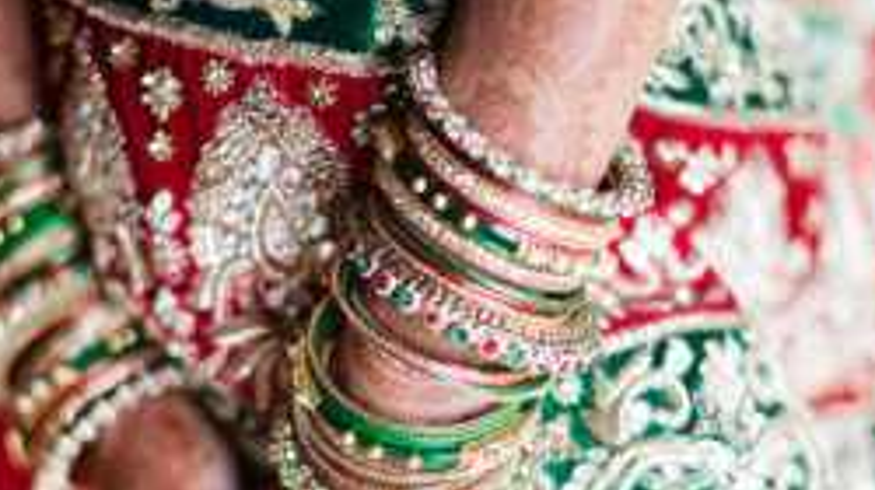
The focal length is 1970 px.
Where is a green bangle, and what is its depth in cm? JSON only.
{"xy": [383, 428], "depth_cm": 53.7}
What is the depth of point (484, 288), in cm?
52.0
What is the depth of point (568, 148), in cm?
52.1
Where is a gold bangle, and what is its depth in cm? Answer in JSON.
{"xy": [498, 194], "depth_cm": 51.5}
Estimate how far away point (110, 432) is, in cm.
61.9
